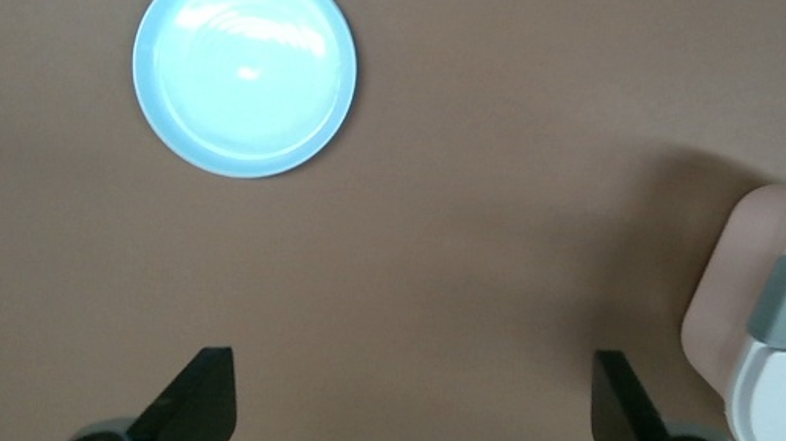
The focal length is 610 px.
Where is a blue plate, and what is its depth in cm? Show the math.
Location: (243, 50)
Endpoints: (133, 67), (356, 67)
Size in pixels = 356 − 133 = 223 px
Physical size ≈ 18.6 cm
Distance from the camera = focal length × physical size / size in pixels = 610 × 18.6 / 223 = 50.9 cm
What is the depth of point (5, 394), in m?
0.533
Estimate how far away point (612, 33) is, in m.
0.557
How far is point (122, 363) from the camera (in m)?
0.540
